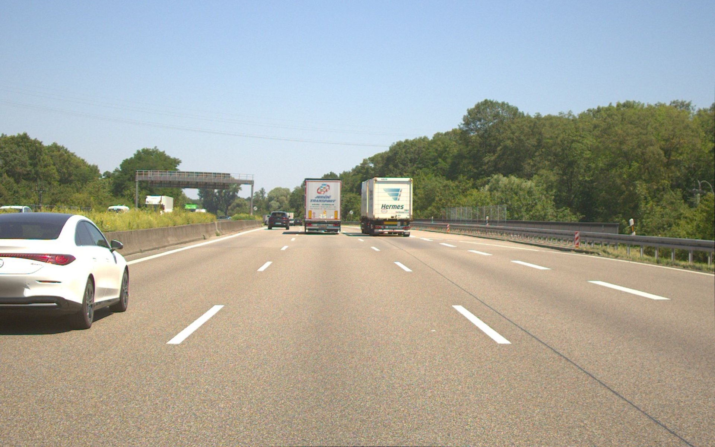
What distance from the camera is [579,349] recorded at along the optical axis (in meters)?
14.3

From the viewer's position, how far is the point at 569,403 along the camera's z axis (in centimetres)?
1031

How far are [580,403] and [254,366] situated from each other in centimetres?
357

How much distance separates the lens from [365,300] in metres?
21.6

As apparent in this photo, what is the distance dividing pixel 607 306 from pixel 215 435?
13.1 m

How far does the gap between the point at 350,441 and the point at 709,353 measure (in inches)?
261

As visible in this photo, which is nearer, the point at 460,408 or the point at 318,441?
the point at 318,441

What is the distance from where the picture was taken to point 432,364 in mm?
12772

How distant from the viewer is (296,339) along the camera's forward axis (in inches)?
595

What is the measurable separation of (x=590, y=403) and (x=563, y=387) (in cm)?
86

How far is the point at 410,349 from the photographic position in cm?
1419

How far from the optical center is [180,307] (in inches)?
790

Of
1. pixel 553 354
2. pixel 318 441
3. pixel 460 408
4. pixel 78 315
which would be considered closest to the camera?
pixel 318 441

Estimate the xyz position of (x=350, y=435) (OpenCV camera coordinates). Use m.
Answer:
(-0.03, 1.47, 8.72)

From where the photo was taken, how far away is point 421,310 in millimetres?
19660

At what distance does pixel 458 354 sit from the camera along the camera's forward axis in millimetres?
13717

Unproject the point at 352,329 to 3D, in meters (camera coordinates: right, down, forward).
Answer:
(-0.04, 1.41, 16.47)

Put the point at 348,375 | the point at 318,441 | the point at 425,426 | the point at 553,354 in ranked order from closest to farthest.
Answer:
the point at 318,441, the point at 425,426, the point at 348,375, the point at 553,354

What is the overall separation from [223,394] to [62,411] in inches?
58.2

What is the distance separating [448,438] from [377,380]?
9.44ft

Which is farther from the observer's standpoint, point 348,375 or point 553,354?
point 553,354

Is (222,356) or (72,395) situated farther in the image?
(222,356)

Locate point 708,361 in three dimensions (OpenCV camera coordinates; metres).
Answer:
(3.66, 1.47, 13.18)
